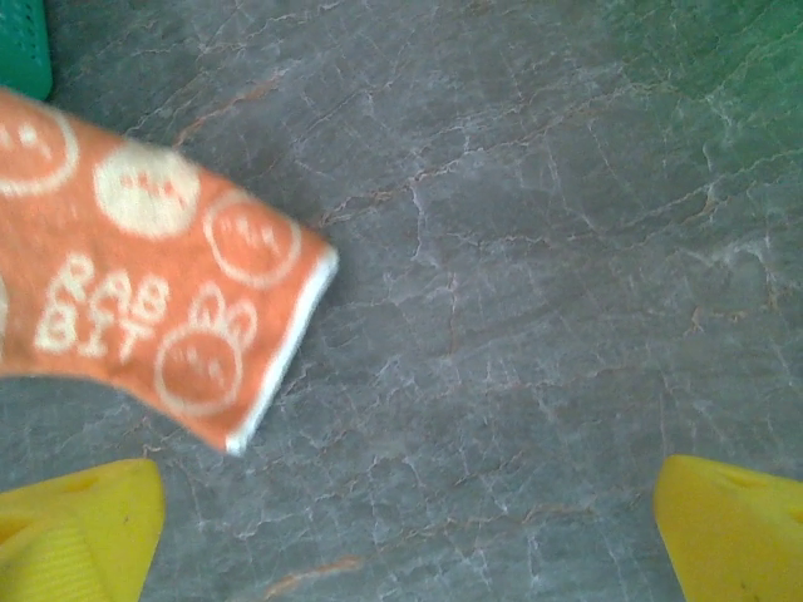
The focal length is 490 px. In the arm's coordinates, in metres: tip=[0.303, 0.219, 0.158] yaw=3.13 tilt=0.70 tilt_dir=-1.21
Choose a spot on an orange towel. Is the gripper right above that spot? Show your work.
Orange towel: pixel (154, 282)
Where the gripper would land: (496, 429)
Offset right in the picture ≈ -0.165 m
Offset up in the picture ≈ 0.071 m
Picture right, in the arm's axes = (cos(yaw), sin(yaw)) = (cos(3.13), sin(3.13)) = (-1.000, 0.012)
Picture up, in the arm's axes = (-sin(yaw), cos(yaw)) = (-0.012, -1.000)
Move = offset right * picture right + offset up * picture up = -0.165 * (-1.000, 0.012) + 0.071 * (-0.012, -1.000) = (0.164, -0.073) m
Target = tip + move = (0.303, 0.219) + (0.164, -0.073) = (0.467, 0.146) m
Length of the move = sqrt(0.164^2 + (-0.073)^2) = 0.180 m
Lined up (within 0.02 m)? 0.180 >= 0.02, so no
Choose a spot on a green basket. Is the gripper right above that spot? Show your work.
Green basket: pixel (26, 72)
Where the gripper would land: (496, 429)
Offset right in the picture ≈ -0.286 m
Offset up in the picture ≈ 0.218 m
Picture right, in the arm's axes = (cos(yaw), sin(yaw)) = (cos(3.13), sin(3.13)) = (-1.000, 0.012)
Picture up, in the arm's axes = (-sin(yaw), cos(yaw)) = (-0.012, -1.000)
Move = offset right * picture right + offset up * picture up = -0.286 * (-1.000, 0.012) + 0.218 * (-0.012, -1.000) = (0.283, -0.221) m
Target = tip + move = (0.303, 0.219) + (0.283, -0.221) = (0.586, -0.002) m
Length of the move = sqrt(0.283^2 + (-0.221)^2) = 0.359 m
Lined up (within 0.02 m)? 0.359 >= 0.02, so no
